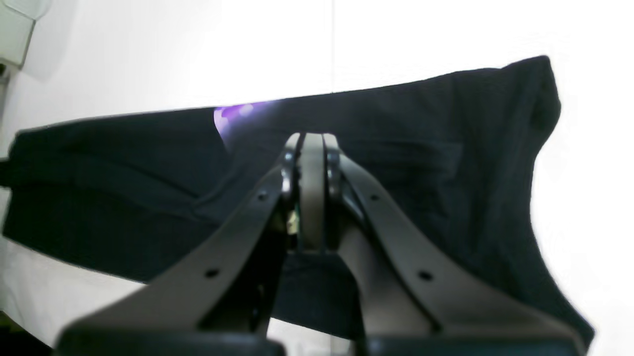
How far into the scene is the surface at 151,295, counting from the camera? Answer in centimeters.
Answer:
Around 5.1 centimeters.
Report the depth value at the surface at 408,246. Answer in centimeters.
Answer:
I'd say 6.6 centimeters.
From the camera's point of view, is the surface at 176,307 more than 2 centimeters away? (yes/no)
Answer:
yes
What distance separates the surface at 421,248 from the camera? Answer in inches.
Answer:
Approximately 2.6 inches.
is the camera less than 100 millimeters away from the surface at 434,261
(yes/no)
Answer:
yes
